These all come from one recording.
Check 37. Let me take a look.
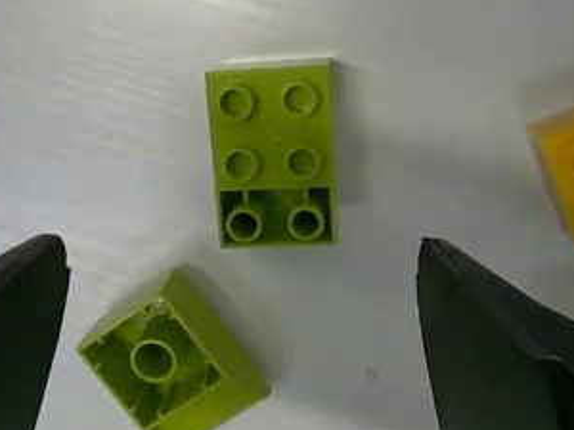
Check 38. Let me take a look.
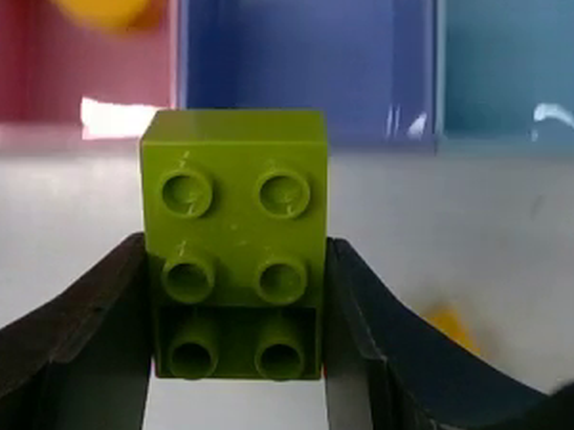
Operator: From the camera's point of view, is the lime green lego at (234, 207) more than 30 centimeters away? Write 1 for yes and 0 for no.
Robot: 0
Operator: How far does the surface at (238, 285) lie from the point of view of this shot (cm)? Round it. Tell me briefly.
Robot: Roughly 13 centimeters from the viewpoint.
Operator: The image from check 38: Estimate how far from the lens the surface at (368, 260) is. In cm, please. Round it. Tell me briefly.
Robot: Somewhere near 29 centimeters.
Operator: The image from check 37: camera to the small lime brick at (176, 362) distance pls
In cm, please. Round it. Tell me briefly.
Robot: Somewhere near 21 centimeters.
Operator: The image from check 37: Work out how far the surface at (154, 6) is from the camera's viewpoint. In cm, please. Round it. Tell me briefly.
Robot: About 20 centimeters from the camera.
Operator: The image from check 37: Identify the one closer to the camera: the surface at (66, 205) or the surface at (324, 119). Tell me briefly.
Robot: The surface at (324, 119) is nearer the lens.
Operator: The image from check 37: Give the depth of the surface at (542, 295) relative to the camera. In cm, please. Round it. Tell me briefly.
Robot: It's 22 centimeters away.
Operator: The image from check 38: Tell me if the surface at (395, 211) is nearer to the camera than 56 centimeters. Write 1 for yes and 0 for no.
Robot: 1
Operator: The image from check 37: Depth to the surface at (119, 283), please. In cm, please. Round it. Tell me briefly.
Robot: I'd say 23 centimeters.
